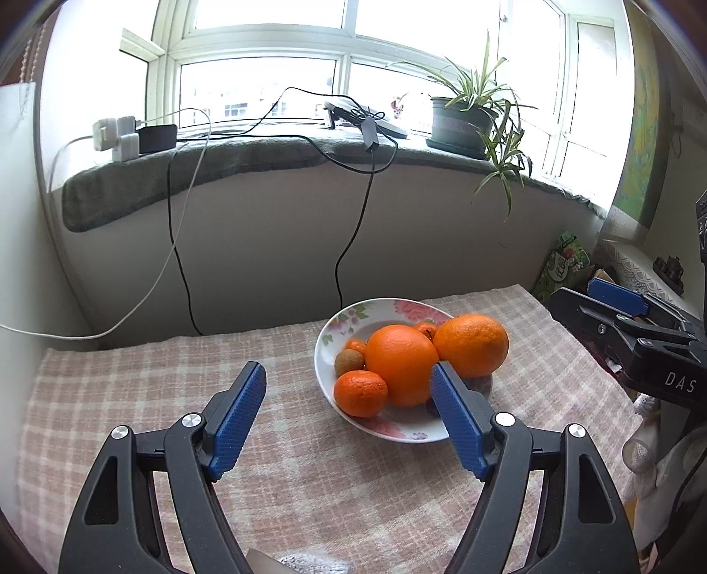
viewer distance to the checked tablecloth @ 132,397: 8 inches.
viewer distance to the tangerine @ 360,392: 7 inches.
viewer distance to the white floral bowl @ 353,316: 12 inches.
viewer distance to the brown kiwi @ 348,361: 9 inches.
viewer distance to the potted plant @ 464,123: 17 inches.
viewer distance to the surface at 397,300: 13 inches.
